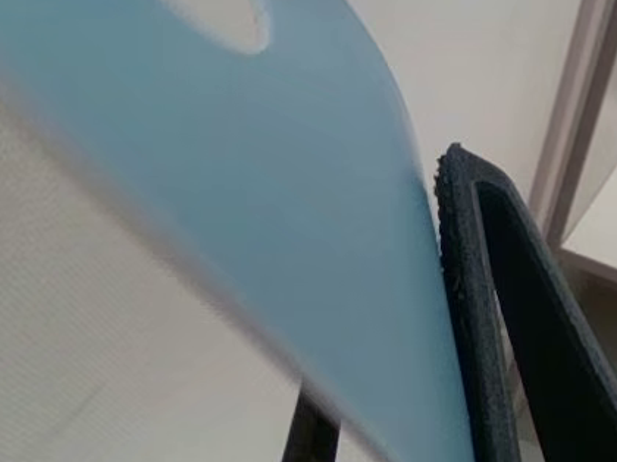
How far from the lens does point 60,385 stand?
10.41 inches

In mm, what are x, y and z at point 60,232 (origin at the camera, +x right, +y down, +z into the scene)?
(-62, 0, 243)

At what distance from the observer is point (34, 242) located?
0.234m

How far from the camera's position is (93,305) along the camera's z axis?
0.268m

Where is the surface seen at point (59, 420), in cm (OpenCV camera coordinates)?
(-6.9, 5.2, 26.8)

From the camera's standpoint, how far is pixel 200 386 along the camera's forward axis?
35.6 centimetres

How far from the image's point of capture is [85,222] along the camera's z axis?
25.2 cm

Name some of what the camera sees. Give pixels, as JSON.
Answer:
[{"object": "sign", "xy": [225, 176]}]

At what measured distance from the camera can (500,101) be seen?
72.4 centimetres

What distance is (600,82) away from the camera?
963mm

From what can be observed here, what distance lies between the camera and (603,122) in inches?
40.41
